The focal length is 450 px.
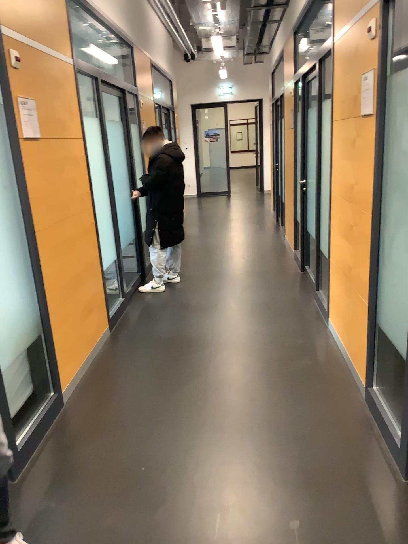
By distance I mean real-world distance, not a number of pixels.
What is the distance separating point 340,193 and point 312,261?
5.27 ft

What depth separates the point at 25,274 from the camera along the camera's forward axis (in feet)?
7.86

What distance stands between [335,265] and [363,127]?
1.07 m

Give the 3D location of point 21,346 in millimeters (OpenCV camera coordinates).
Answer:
(-929, 411, 2309)

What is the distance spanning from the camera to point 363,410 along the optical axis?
2477 mm

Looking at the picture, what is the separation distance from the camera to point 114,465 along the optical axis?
219cm

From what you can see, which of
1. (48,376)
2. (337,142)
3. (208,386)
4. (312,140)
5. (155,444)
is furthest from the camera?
(312,140)

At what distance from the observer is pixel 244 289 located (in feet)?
15.2

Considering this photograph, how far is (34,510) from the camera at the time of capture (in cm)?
197

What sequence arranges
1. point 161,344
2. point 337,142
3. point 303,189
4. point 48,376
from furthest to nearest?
point 303,189
point 161,344
point 337,142
point 48,376

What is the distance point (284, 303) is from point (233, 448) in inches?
83.0

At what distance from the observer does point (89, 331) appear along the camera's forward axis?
3309mm

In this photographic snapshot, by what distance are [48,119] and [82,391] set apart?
1.69m

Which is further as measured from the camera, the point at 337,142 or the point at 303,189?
the point at 303,189

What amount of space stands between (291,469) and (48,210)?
1.91 m

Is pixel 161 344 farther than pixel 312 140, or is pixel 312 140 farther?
pixel 312 140

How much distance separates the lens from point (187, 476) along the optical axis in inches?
82.4

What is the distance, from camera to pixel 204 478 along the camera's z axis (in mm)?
2070

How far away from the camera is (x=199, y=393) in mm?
2781

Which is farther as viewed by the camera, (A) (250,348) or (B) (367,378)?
(A) (250,348)

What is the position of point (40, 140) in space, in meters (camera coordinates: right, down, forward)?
(-0.93, -0.72, 2.57)

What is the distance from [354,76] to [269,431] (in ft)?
6.83

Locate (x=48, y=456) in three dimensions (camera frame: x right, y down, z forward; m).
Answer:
(-0.78, 0.97, 2.29)
